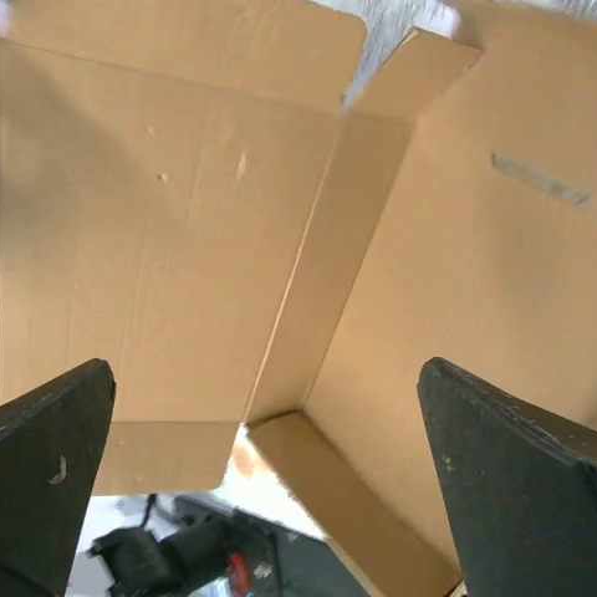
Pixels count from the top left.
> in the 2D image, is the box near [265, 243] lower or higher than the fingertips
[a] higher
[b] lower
[a]
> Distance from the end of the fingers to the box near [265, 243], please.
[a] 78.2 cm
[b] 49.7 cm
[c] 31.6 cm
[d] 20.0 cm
[d]
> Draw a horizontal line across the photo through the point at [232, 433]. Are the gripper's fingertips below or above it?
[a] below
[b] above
[b]
